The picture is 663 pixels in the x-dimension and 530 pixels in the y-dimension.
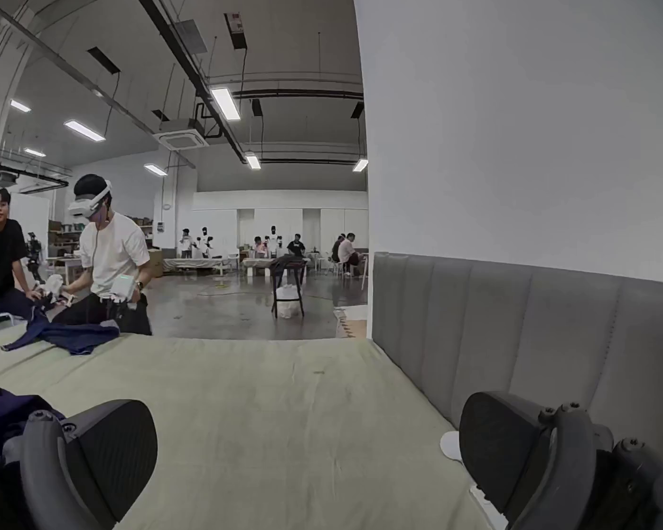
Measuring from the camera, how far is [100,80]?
3.98 meters

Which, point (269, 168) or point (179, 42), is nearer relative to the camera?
point (179, 42)

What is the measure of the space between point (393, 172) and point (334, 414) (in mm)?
1063

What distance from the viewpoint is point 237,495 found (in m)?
0.32

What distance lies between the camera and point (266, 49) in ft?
15.13

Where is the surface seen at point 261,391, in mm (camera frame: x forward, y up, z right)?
(688, -356, -191)

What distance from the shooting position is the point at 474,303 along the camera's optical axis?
0.50m

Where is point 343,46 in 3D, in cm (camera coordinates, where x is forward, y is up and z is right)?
(469.3, 480.1, 38.8)

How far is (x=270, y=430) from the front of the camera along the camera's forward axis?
51.5cm

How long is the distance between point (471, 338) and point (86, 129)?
6785mm

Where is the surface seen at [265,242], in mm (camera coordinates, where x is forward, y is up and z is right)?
(7883, 692, -1964)

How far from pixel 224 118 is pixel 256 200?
303.6 cm

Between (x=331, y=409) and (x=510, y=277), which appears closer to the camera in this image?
(x=510, y=277)

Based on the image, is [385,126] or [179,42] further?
[179,42]

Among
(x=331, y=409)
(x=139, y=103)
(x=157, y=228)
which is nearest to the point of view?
(x=331, y=409)

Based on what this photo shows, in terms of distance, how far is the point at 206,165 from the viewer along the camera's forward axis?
25.776 ft

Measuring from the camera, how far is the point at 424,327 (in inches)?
27.31

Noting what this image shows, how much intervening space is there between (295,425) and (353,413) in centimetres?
14.8

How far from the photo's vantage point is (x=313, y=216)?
829.2cm

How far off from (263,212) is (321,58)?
15.350 ft

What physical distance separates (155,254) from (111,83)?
16.667ft

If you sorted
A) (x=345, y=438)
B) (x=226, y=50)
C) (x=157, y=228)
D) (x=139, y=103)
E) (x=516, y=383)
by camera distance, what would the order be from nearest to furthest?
(x=516, y=383) < (x=345, y=438) < (x=226, y=50) < (x=139, y=103) < (x=157, y=228)

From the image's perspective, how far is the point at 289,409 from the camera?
24.01 inches
